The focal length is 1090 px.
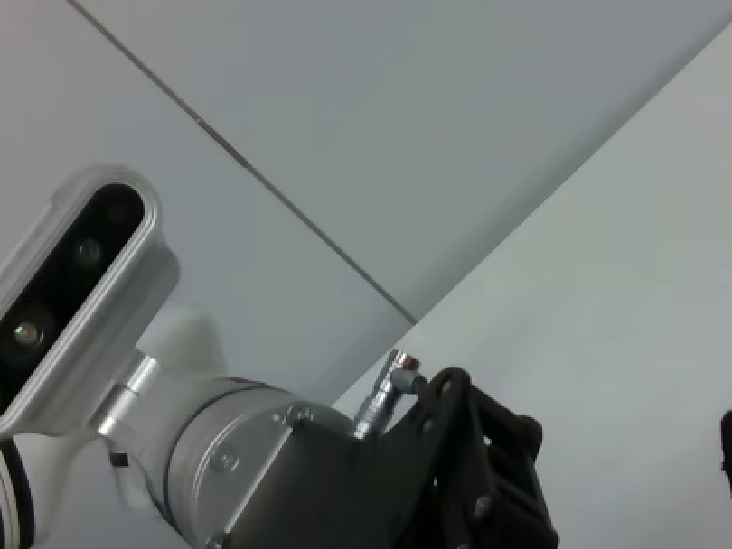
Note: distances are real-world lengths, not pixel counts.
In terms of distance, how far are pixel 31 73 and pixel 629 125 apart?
394 mm

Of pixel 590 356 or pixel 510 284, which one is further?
pixel 510 284

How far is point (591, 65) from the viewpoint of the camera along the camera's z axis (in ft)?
2.468

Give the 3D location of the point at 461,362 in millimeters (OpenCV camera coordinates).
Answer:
(62, 57, 705)

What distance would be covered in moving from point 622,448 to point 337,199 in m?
0.285

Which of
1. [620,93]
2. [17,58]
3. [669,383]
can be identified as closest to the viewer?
[669,383]

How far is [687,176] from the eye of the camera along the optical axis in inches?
26.09

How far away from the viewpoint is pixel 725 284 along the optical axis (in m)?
0.570

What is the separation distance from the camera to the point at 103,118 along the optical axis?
2.257ft

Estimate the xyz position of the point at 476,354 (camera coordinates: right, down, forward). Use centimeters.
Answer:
(7.1, 5.2, 69.8)

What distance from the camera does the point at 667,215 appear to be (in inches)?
25.61

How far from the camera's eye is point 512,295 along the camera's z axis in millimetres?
716

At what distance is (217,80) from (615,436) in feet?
1.088

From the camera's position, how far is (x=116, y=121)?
0.691m

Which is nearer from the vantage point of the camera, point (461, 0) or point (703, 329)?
point (703, 329)

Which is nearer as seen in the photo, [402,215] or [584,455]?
[584,455]

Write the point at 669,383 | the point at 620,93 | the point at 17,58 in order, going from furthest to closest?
1. the point at 620,93
2. the point at 17,58
3. the point at 669,383

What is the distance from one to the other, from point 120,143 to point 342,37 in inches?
6.11

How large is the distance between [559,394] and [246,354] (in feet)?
0.831

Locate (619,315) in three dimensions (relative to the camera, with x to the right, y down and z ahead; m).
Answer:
(0.145, 0.023, 0.620)

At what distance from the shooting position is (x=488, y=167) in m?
0.763

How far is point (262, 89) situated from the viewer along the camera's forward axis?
2.308 feet

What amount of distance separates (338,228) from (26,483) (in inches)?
14.55
